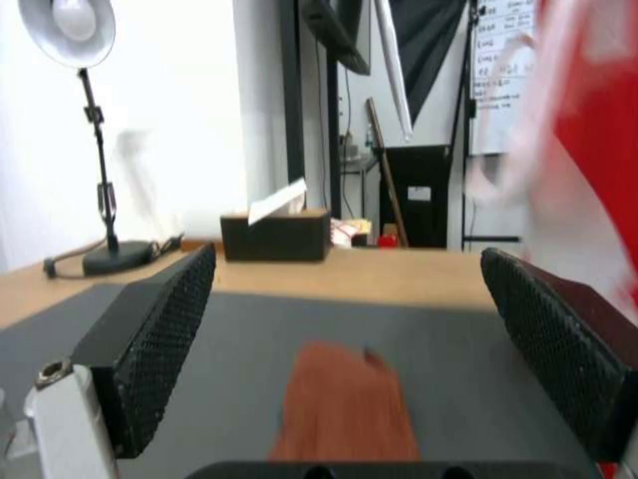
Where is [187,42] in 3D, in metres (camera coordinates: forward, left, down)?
(0.790, 0.327, -0.366)

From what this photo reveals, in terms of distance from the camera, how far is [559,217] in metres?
0.235

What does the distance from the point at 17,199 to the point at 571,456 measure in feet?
4.623

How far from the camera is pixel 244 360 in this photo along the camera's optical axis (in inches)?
15.94

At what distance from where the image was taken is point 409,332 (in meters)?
0.439

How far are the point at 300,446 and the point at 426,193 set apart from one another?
259.7 centimetres

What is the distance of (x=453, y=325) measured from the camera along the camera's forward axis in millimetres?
446

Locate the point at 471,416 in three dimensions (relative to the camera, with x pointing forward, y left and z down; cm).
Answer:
(30.1, -14.2, 12.4)

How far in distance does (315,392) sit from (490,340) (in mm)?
252

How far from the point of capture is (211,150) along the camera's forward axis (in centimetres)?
83.3

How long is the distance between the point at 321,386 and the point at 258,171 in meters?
0.663

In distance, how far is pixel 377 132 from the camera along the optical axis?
8.548ft

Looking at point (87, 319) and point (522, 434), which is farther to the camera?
point (87, 319)

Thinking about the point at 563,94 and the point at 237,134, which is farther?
the point at 237,134

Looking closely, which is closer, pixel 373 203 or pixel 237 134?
pixel 237 134

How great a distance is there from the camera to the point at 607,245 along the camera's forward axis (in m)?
0.200

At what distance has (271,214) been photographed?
70.0cm
